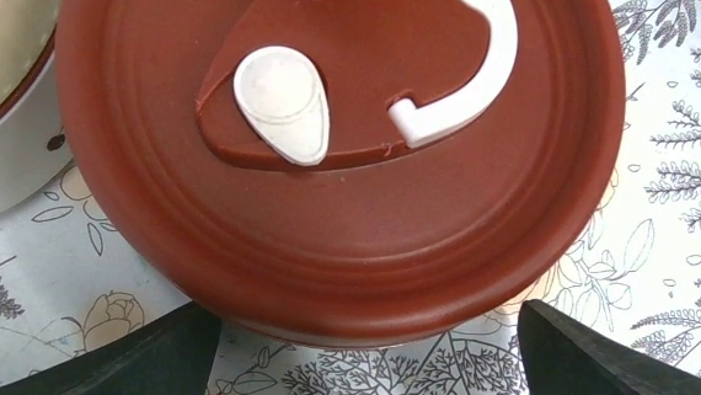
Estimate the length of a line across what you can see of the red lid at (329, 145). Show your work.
Actual size: about 10.3 cm
Edges: (71, 145), (617, 145)
Size in the image = 617 - 71 = 546 px
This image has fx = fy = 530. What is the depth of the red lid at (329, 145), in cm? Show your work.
Depth = focal length * actual size / size in the image = 530 * 10.3 / 546 = 10.0 cm
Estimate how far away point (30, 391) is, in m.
0.082
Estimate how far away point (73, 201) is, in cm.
15.3
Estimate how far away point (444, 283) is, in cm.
9.7
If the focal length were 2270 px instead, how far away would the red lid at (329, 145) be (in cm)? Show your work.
Depth = focal length * actual size / size in the image = 2270 * 10.3 / 546 = 42.8 cm
